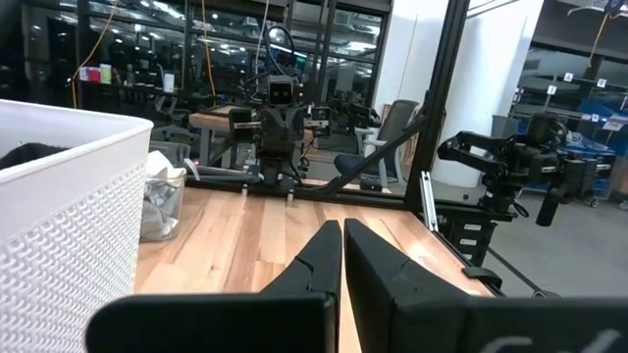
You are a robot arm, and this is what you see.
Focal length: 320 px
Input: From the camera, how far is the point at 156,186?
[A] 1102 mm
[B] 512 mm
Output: [B]
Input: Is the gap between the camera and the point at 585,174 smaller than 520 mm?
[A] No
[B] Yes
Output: [A]
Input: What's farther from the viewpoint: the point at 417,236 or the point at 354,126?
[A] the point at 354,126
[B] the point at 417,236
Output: [A]
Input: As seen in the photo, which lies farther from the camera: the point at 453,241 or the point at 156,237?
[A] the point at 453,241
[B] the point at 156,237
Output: [A]
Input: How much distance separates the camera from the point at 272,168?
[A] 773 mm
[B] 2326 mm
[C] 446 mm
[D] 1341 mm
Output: [A]
